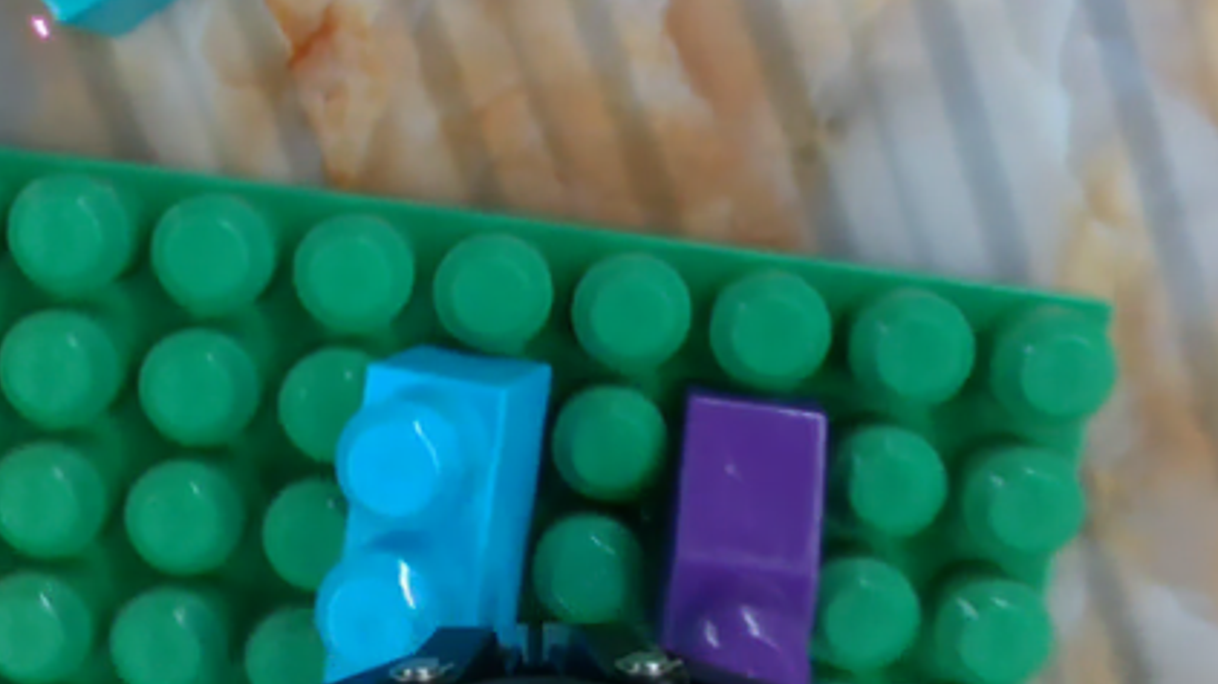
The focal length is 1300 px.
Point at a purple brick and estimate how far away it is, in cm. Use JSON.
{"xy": [748, 489], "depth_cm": 28.6}
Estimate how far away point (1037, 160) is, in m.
0.330
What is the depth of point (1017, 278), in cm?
33.4
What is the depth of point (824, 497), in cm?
30.7
